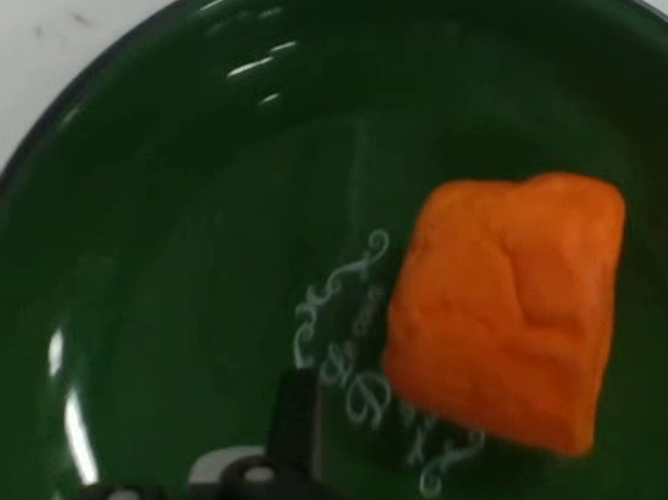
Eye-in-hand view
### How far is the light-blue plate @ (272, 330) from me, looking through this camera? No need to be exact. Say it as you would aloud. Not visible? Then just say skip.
skip

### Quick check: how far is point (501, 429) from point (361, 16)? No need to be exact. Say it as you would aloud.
One hundred twenty-one millimetres.

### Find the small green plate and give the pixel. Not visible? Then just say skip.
(158, 266)

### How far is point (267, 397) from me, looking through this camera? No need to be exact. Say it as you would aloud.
Two hundred seventy-six millimetres.

